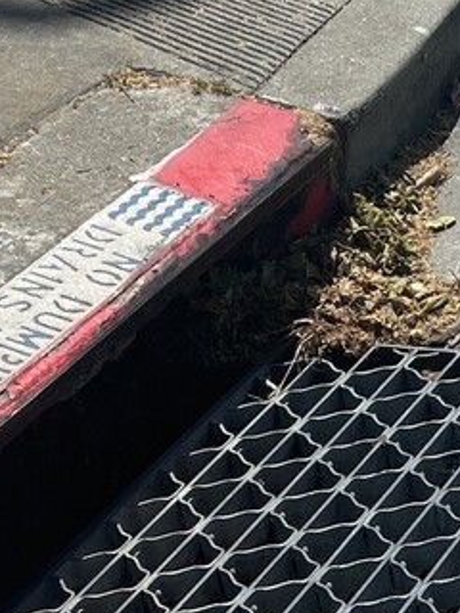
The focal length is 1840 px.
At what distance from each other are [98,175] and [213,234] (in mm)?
334

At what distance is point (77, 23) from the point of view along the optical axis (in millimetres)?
4691

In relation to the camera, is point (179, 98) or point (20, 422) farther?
point (179, 98)

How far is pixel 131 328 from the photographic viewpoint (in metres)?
3.76

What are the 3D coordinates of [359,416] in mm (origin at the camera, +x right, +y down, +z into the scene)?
(273, 233, 3871)

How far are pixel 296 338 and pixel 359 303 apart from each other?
18cm

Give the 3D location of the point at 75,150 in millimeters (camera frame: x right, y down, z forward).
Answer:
(-350, -355, 4192)

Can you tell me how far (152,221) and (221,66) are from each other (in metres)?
0.71

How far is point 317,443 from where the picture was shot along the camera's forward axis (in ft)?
12.5

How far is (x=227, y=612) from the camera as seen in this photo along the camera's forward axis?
337 centimetres

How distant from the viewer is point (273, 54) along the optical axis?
4.58 meters

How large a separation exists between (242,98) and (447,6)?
2.46 feet

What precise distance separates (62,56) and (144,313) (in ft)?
3.32

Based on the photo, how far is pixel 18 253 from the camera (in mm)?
3853

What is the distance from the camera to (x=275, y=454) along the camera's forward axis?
381 cm

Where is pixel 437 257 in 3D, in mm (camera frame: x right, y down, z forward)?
(487, -114, 4286)

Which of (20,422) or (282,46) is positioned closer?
(20,422)

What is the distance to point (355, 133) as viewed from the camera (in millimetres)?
4381

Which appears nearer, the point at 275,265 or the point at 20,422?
the point at 20,422

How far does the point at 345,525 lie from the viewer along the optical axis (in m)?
3.55

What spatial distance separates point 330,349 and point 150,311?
48 centimetres
